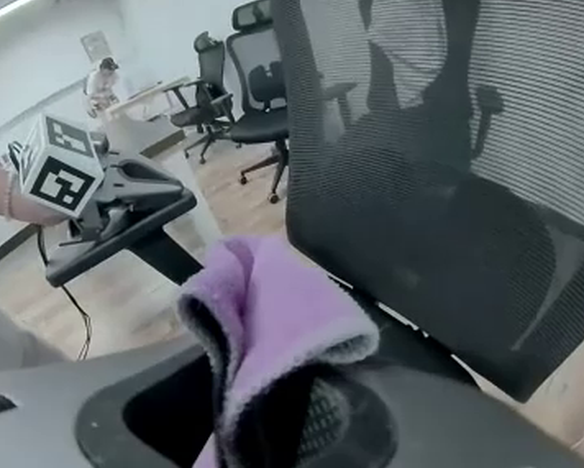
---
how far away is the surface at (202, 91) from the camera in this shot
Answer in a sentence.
The surface at (202, 91) sits about 1.973 m away.

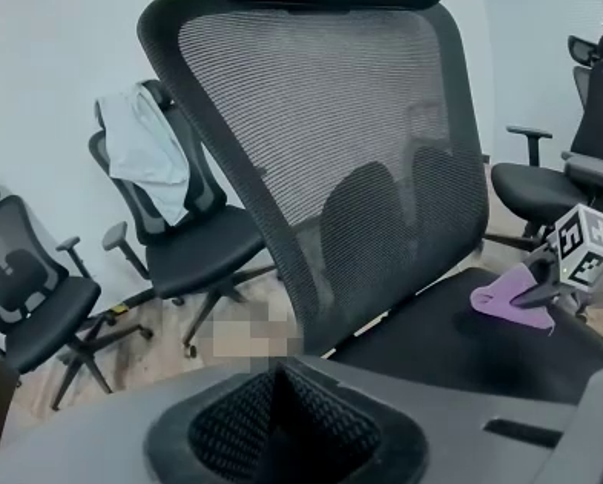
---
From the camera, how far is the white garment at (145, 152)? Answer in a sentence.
It's about 0.832 m away.

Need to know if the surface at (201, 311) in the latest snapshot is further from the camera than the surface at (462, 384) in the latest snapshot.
Yes.

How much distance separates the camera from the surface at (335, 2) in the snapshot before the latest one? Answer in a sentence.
Its depth is about 0.239 m.

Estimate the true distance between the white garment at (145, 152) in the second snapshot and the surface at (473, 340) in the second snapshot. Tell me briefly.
Close to 1.226 m.

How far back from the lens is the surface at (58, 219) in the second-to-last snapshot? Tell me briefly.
About 0.212 m from the camera.

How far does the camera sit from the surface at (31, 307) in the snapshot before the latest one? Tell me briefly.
Roughly 1.141 m.

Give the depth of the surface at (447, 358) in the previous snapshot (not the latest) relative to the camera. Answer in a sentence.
The surface at (447, 358) in the previous snapshot (not the latest) sits about 0.382 m away.

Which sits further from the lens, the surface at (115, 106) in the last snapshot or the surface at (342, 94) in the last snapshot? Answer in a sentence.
The surface at (115, 106) in the last snapshot lies farther out.

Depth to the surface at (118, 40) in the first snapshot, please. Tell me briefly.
3.222 m from the camera.

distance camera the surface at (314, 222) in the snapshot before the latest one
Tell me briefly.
Around 0.420 m.

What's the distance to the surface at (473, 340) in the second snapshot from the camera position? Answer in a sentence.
Its depth is about 0.355 m.

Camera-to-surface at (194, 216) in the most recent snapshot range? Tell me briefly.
Roughly 1.047 m from the viewpoint.

